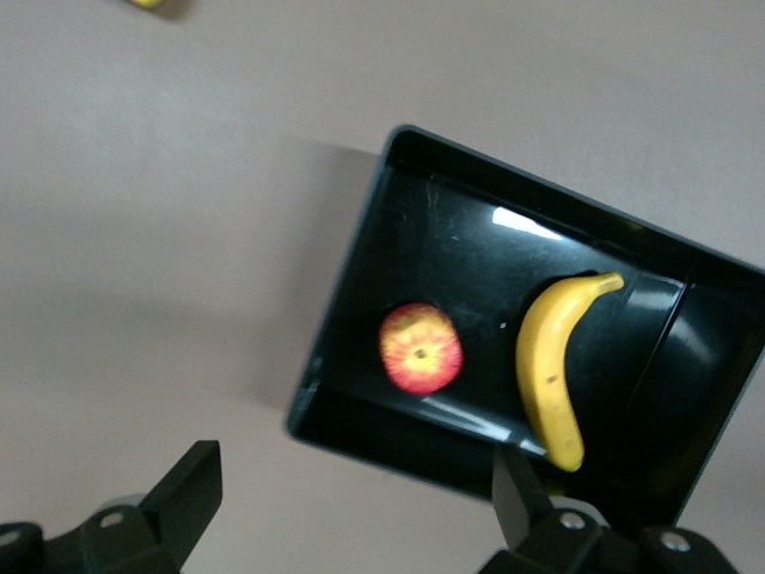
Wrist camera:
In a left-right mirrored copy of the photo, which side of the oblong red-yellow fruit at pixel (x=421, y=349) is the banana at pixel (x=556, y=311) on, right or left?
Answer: Left
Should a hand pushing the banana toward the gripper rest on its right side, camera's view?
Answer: Yes
